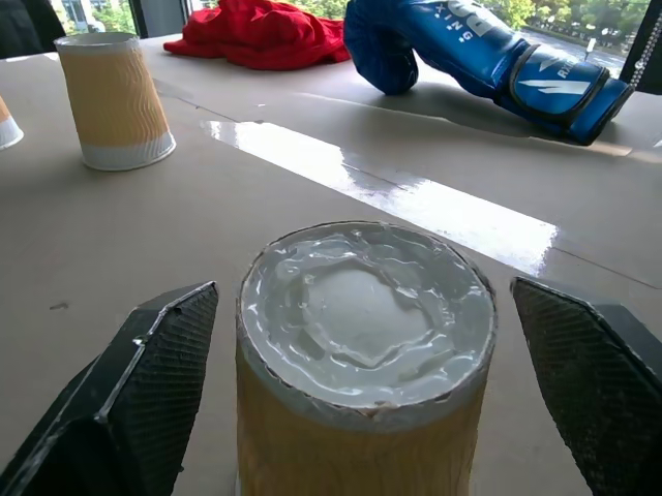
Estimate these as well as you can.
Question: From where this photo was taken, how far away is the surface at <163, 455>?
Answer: 7.0 centimetres

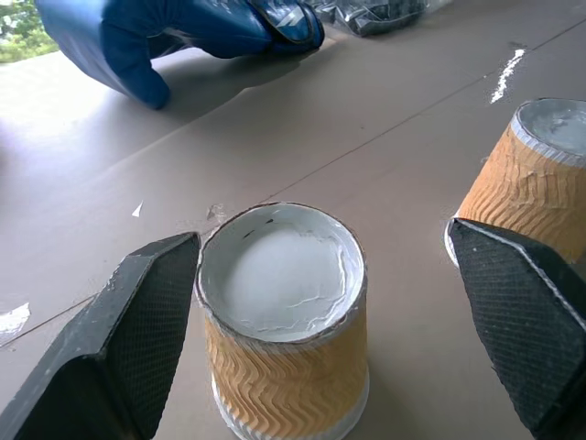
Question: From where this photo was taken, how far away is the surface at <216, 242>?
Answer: 11.9 centimetres

